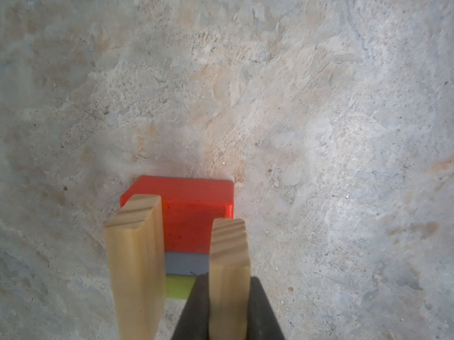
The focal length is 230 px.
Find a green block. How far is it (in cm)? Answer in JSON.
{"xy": [178, 283], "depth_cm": 13.0}
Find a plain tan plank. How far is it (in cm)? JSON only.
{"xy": [228, 250], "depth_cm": 8.3}
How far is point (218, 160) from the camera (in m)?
0.142
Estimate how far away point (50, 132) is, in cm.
14.4
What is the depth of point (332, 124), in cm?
13.2
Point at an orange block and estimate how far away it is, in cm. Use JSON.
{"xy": [196, 201], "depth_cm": 11.8}
